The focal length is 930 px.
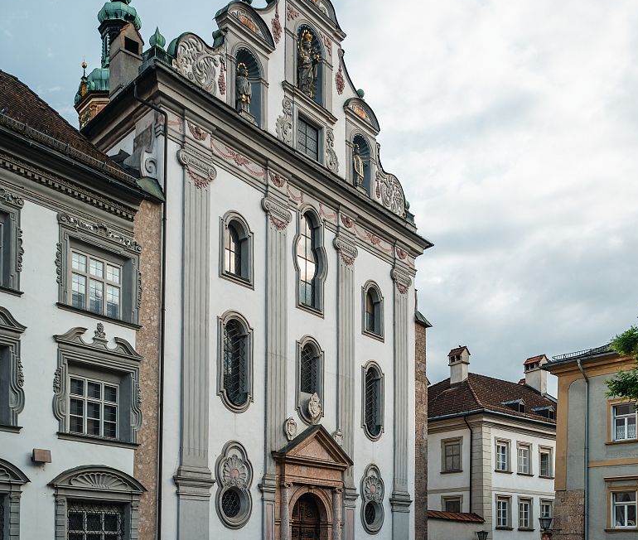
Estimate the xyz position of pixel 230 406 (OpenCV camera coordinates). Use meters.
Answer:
(-2.51, 3.88, 26.39)

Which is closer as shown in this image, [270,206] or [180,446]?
[180,446]

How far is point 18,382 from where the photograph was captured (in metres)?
20.5

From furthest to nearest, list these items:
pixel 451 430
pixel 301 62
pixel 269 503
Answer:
pixel 451 430
pixel 301 62
pixel 269 503

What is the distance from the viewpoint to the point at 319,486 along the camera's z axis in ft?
95.8

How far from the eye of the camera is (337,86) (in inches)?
1357

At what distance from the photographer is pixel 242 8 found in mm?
29906

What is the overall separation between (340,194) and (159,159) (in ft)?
27.6

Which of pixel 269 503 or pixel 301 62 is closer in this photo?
pixel 269 503

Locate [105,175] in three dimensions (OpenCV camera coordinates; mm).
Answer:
(-5343, -2376, 23246)

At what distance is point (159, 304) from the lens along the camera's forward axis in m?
24.7

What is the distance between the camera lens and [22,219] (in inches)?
846

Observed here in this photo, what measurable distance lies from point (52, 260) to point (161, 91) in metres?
6.51

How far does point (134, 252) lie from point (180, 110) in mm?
4756

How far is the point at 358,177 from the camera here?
34.4m

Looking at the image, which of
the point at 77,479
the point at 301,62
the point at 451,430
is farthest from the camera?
the point at 451,430

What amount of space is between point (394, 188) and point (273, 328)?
10.5 metres

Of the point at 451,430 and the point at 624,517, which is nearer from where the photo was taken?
the point at 624,517

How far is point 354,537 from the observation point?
1198 inches

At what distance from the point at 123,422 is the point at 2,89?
955cm

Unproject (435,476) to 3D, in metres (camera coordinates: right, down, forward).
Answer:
(6.06, 10.77, 48.17)

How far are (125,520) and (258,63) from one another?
15111 millimetres

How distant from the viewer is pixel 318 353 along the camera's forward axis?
30.4m
